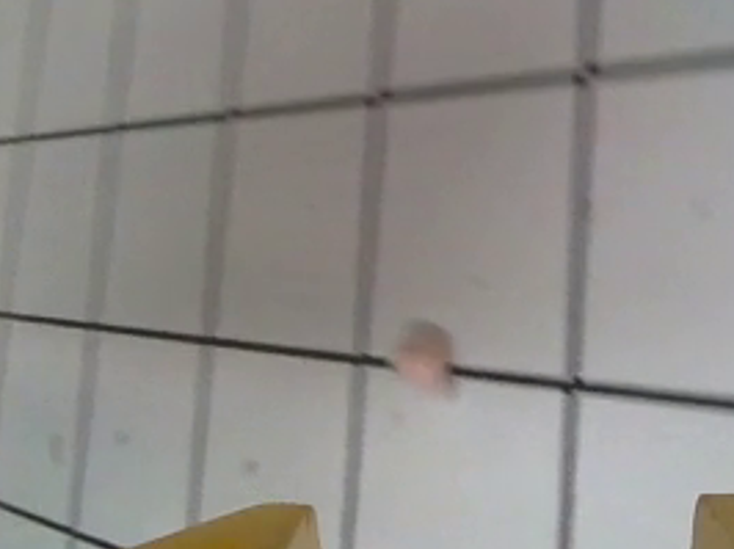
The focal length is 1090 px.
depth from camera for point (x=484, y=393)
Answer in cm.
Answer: 37.3 centimeters
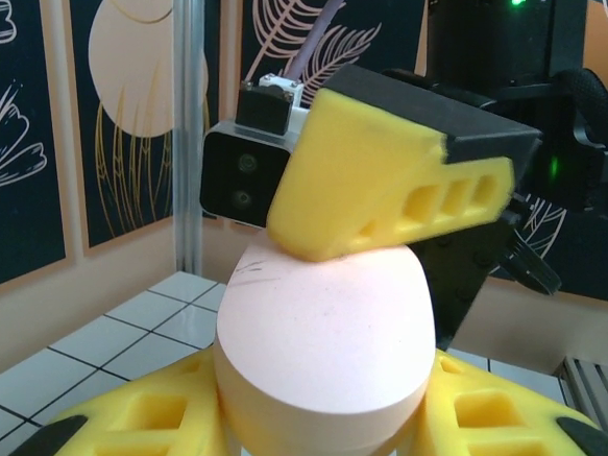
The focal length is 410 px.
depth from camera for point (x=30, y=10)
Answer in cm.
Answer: 49.5 centimeters
